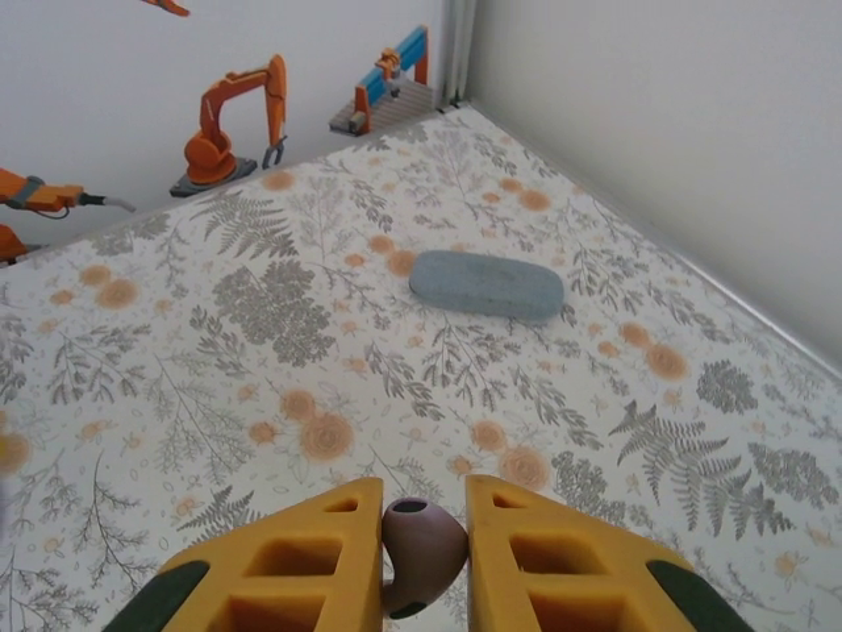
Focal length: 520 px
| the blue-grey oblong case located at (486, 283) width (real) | 6.2 centimeters |
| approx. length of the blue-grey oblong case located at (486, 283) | 15.8 centimeters |
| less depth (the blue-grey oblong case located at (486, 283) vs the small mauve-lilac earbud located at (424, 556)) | The small mauve-lilac earbud |
